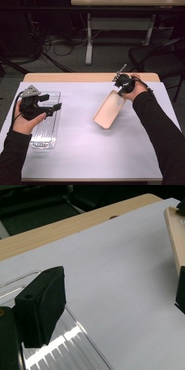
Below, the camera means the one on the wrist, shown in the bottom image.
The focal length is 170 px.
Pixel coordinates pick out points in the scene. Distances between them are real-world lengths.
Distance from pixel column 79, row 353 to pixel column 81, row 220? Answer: 37.4 cm
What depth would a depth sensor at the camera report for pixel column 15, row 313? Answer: 7.4 cm
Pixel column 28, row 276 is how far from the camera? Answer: 32.6 cm
